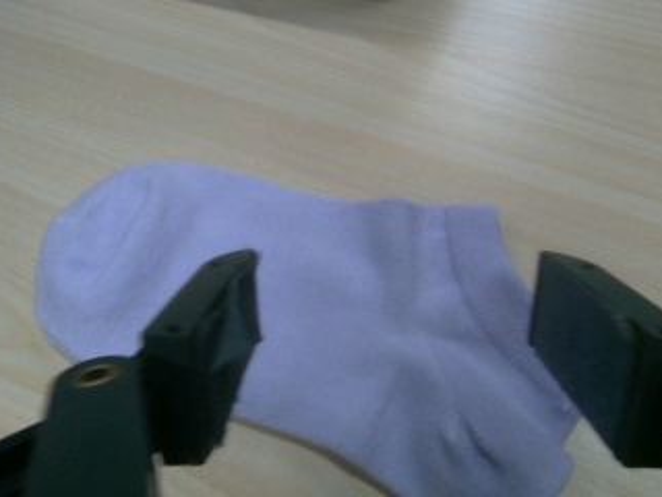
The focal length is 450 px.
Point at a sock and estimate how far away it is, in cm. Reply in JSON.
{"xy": [398, 375], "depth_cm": 14.3}
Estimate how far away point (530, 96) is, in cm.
19.7
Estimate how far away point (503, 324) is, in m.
0.148
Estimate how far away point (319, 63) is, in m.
0.217
